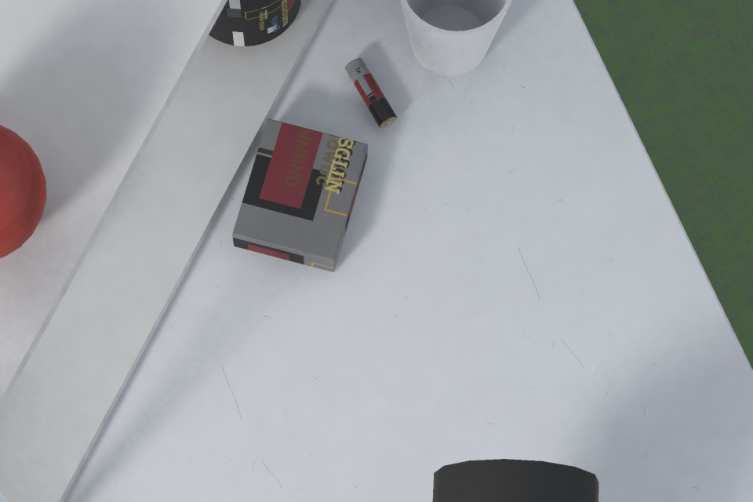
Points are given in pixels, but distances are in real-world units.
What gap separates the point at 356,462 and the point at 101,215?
0.32 m

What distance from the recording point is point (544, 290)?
4.977ft

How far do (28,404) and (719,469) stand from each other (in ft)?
1.50

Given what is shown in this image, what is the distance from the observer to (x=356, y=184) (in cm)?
151.3

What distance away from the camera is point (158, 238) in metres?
1.51

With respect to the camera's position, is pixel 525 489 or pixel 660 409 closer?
pixel 525 489

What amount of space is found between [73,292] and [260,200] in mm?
140

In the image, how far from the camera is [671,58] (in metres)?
2.41

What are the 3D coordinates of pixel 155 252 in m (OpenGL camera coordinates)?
(-0.149, -0.001, -1.509)

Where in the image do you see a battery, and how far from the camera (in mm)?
(370,92), 1544 mm

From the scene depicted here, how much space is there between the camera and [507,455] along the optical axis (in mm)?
1482

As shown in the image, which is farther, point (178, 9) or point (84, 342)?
point (84, 342)

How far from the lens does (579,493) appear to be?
943 millimetres

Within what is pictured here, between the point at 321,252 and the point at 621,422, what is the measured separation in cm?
22.9

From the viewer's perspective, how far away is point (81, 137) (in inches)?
49.22

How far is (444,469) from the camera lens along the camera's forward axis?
95.4 cm

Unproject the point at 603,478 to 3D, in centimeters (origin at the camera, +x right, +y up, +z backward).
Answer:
(15.0, -15.0, -147.8)

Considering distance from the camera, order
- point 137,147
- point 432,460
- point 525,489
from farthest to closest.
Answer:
point 432,460 → point 137,147 → point 525,489
